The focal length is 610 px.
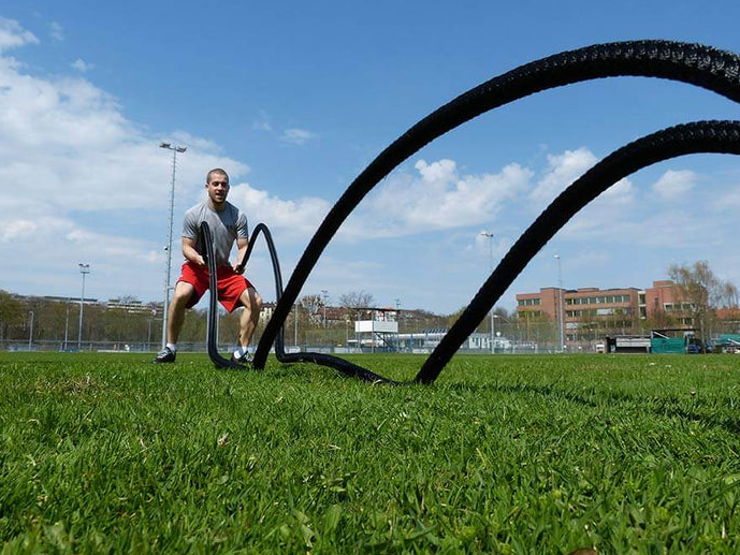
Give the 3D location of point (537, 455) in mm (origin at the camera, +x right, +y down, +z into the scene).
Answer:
(563, 600, 2060)

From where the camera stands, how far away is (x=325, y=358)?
567 centimetres

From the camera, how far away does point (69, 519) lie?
1400mm

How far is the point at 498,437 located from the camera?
93.3 inches

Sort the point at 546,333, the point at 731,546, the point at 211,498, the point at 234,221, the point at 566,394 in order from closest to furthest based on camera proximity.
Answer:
the point at 731,546 < the point at 211,498 < the point at 566,394 < the point at 234,221 < the point at 546,333

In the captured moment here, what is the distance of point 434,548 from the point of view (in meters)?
1.30

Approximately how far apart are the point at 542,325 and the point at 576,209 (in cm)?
6354

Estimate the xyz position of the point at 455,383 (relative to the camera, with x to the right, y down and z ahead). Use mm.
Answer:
(654, 811, 4659)

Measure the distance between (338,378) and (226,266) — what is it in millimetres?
3358

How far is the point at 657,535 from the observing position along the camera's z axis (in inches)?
51.7

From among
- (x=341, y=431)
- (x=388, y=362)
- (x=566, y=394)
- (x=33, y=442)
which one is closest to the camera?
(x=33, y=442)

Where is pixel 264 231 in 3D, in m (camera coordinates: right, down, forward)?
(-1.26, -0.55, 7.27)

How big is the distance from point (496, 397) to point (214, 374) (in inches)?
107

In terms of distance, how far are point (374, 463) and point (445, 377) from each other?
12.5ft

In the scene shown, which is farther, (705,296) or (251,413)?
(705,296)

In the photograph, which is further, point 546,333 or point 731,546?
point 546,333

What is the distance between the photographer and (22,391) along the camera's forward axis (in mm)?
3564

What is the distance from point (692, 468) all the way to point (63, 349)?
235 feet

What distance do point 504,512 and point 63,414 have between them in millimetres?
2010

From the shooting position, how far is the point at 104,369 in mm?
5464

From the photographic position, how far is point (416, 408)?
10.2 ft

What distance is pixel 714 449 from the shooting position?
7.04 feet

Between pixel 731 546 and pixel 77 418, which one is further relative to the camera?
pixel 77 418
